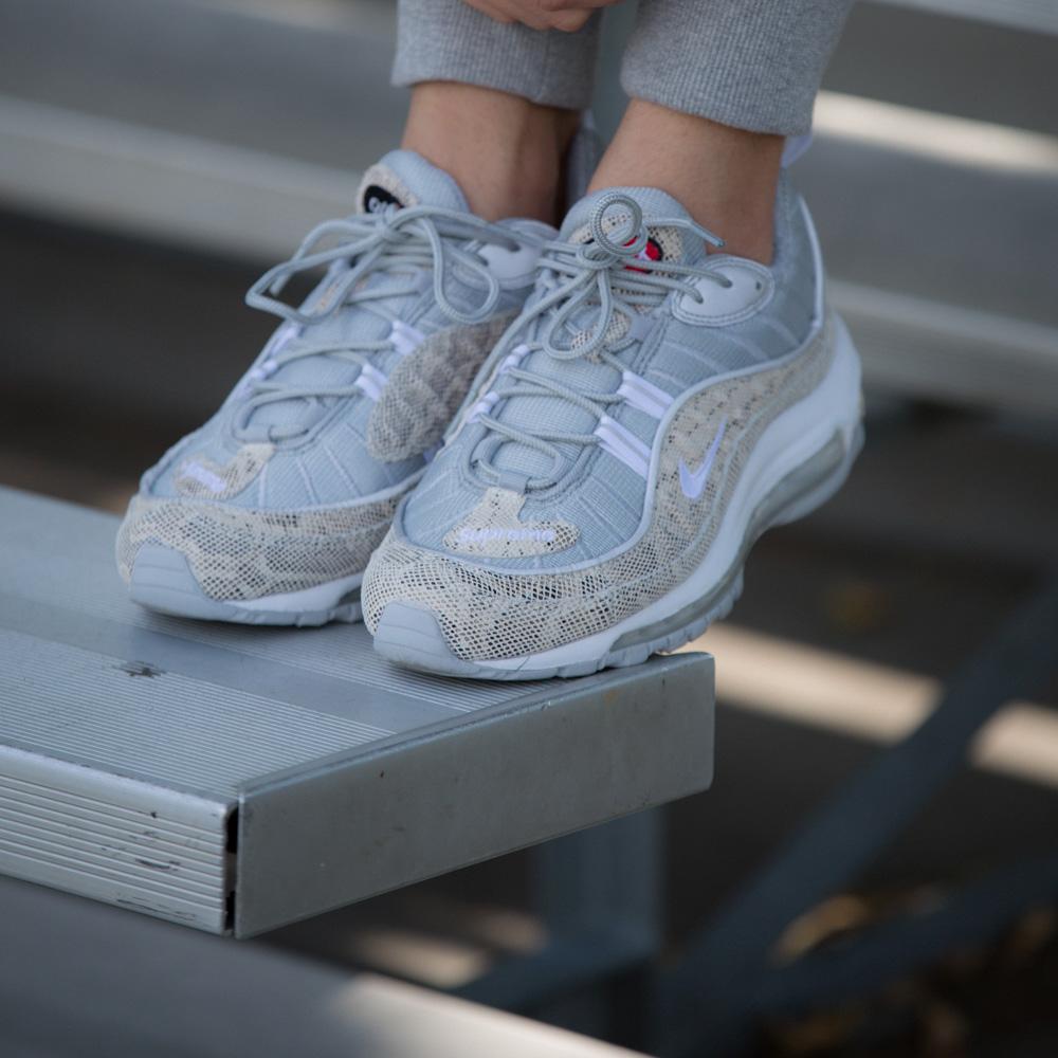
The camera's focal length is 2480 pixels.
Seen from the camera, the rubber outsole located at (675, 632) lies at a depth of 38.1 inches.
Between the shoe tongue located at (588, 318) and the pair of sneakers located at (509, 431), the distance is 2.4 inches.
The shoelace located at (345, 290) lies at roughly 40.8 inches from the camera.
